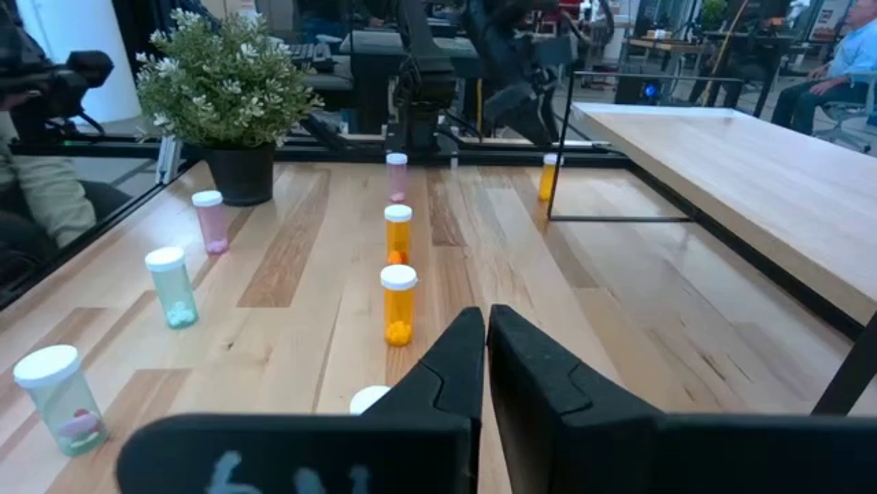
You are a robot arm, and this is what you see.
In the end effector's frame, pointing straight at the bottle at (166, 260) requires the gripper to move down.
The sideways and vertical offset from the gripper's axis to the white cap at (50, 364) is 22.0 centimetres to the left and 8.2 centimetres down.
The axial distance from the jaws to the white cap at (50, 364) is 10.0 centimetres.
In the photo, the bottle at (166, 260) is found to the left of the gripper.
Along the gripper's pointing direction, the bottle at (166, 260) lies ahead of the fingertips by 21.1 centimetres.
